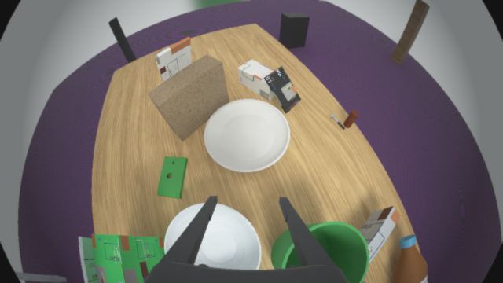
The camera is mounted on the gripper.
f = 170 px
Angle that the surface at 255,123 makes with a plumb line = 90 degrees
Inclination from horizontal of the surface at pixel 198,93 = 90 degrees
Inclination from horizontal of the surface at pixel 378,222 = 89 degrees
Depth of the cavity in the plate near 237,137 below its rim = 0.015 m
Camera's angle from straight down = 29 degrees
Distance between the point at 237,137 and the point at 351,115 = 0.214 m
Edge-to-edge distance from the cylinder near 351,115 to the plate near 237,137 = 0.122 m
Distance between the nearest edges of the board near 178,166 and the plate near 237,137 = 0.040 m
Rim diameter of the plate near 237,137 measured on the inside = 0.139 m
